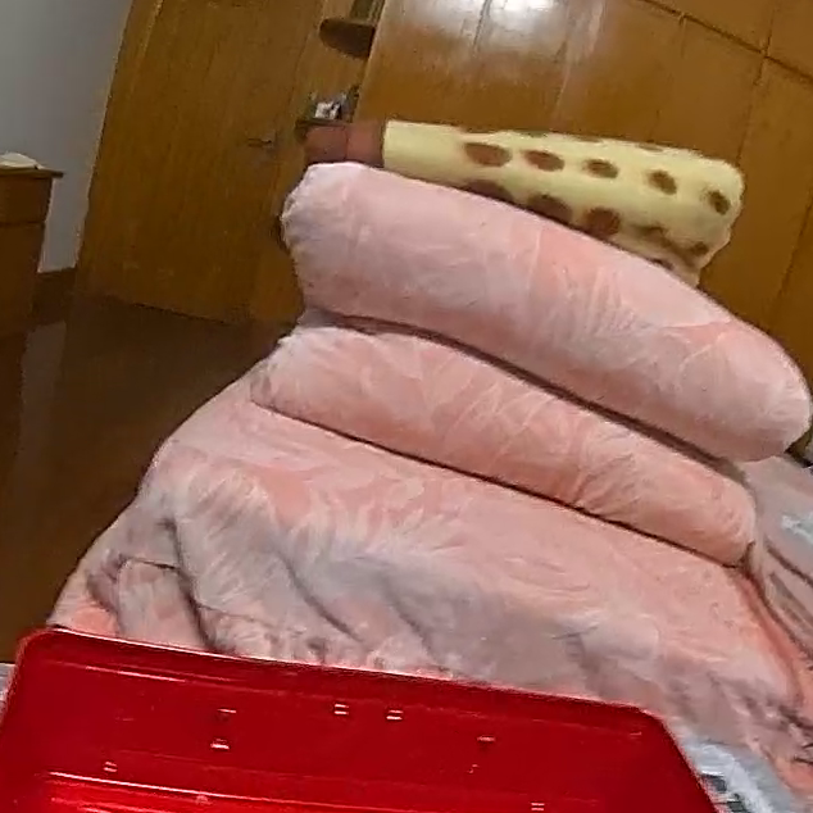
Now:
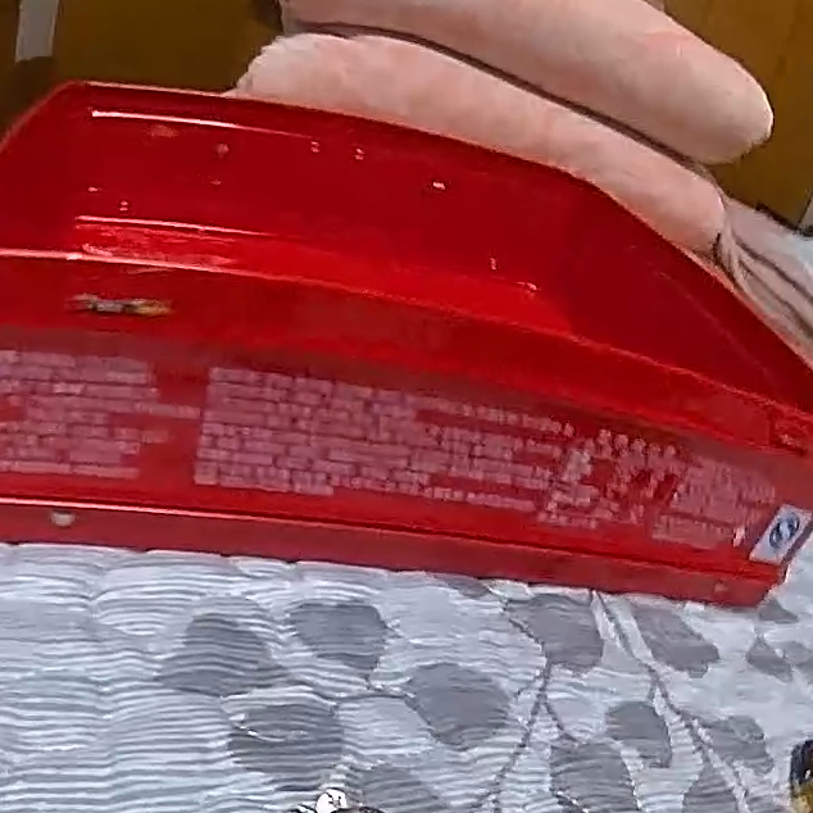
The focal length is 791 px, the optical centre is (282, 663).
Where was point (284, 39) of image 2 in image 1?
[304, 330]
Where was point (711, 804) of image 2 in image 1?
out of view
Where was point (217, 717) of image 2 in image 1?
out of view
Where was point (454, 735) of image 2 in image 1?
out of view
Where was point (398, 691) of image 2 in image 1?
out of view
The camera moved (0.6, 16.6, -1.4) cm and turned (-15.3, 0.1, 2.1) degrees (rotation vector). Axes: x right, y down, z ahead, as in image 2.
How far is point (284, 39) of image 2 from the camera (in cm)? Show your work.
Match in image 1: (304, 330)
Lens distortion: too large to triangulate
Estimated depth ≈ 75.8 cm
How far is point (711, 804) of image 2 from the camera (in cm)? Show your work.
Match in image 1: out of view, so can't triangulate
Estimated depth ≈ 15.9 cm
